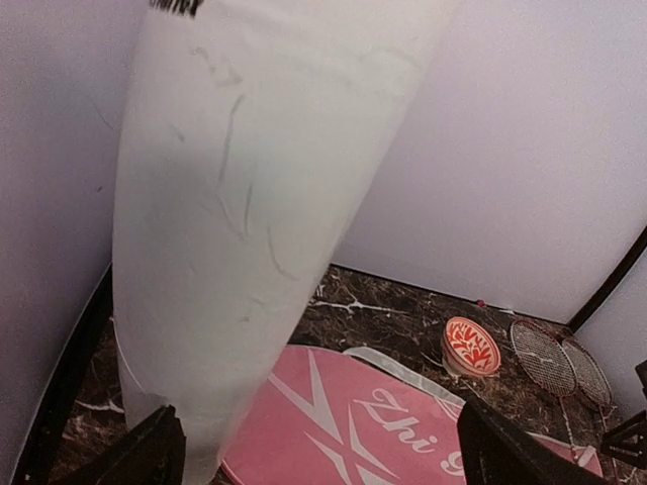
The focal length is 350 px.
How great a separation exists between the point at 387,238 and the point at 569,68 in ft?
1.608

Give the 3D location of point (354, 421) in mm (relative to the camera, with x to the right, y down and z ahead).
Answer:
(47, 211, 375)

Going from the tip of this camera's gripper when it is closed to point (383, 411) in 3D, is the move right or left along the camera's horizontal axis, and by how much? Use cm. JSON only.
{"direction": "right", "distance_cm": 8.4}

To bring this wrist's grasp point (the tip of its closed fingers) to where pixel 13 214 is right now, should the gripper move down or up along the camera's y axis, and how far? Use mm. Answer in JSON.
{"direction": "up", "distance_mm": 77}

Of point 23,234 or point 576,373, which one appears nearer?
point 23,234

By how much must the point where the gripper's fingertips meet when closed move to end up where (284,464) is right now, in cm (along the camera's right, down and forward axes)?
(-3.3, 16.6, 20.7)

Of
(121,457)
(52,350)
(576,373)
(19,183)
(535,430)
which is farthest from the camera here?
(576,373)

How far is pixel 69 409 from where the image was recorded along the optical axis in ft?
0.843

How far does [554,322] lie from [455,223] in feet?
1.860

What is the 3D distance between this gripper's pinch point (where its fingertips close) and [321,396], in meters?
0.318

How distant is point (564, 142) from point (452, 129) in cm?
26.6

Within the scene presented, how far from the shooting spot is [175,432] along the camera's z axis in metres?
0.088

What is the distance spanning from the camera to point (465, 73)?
1.558ft

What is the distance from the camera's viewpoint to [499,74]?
0.474 metres

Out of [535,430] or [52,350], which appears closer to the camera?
[52,350]

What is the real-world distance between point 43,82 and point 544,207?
0.824m

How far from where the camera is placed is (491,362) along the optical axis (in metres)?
0.494

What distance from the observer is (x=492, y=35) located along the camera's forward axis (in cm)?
43.8

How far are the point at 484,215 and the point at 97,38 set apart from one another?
0.677 m

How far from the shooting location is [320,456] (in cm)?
32.4

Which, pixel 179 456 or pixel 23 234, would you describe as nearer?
pixel 179 456

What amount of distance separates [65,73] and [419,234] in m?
0.603

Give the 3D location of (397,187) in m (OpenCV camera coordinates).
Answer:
(0.143, -0.098, 0.583)

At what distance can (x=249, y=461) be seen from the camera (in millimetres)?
286

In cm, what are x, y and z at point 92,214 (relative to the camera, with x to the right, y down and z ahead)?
(-27.7, -3.7, 37.1)

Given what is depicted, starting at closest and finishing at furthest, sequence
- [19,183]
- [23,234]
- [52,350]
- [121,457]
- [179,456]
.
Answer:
[121,457] < [179,456] < [19,183] < [23,234] < [52,350]

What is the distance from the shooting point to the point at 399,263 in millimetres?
675
